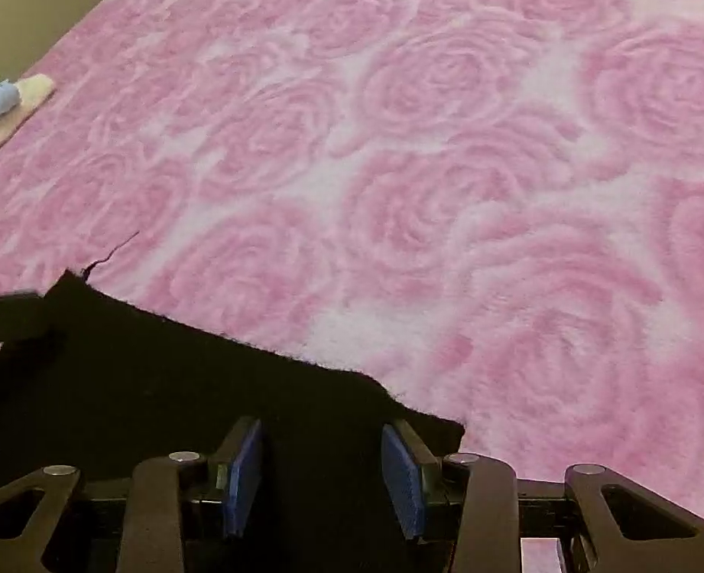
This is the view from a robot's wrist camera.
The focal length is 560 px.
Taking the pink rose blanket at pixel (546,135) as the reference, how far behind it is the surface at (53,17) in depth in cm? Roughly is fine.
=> about 125 cm
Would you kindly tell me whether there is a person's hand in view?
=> No, there isn't.
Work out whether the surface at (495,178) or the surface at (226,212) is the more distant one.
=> the surface at (226,212)
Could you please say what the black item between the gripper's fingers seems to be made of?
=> It seems to be fabric.
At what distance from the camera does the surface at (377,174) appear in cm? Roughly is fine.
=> about 32 cm
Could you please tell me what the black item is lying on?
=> The black item is lying on a pink and white blanket with a rose pattern.
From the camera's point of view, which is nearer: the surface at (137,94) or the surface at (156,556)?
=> the surface at (156,556)
